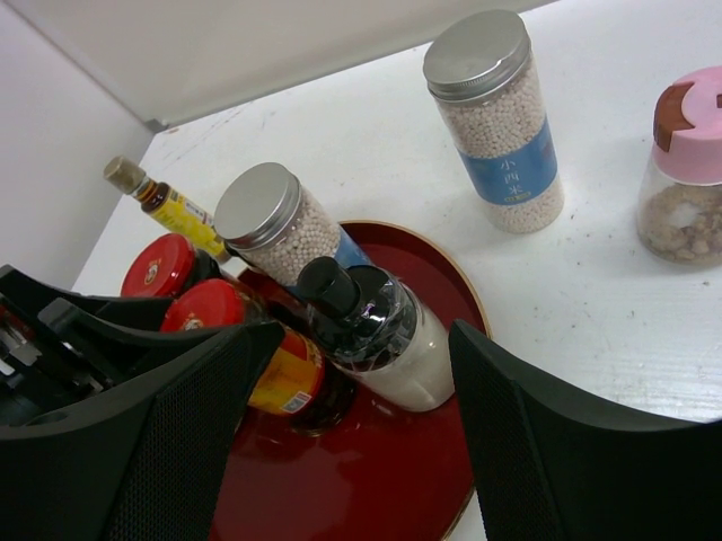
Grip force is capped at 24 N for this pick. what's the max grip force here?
The grip force is capped at 24 N.
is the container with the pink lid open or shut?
shut
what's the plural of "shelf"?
shelves
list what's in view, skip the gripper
jars, bottles, round red tray, white table
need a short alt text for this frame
Gripper over jars and bottles on a red tray
Estimate the camera's range to the spot at pixel [438, 398]. Answer in centimetres. Digits only.
29.3
